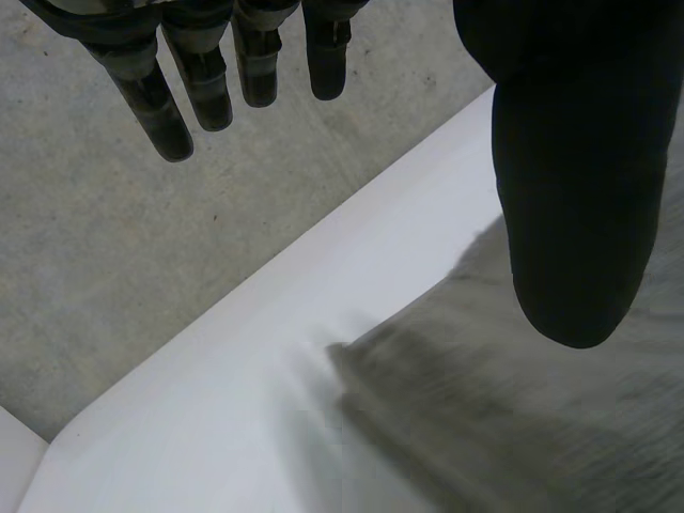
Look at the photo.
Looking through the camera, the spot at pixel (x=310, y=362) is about 12.6 inches away.
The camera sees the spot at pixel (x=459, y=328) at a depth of 9.8 inches.
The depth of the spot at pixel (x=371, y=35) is 25.9 inches.
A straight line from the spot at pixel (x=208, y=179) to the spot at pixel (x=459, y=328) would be 18.1 inches long.
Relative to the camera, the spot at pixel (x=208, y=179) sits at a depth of 23.5 inches.
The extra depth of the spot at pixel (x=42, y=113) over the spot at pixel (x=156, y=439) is 5.5 inches.
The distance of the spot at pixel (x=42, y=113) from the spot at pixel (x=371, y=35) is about 18.6 inches.
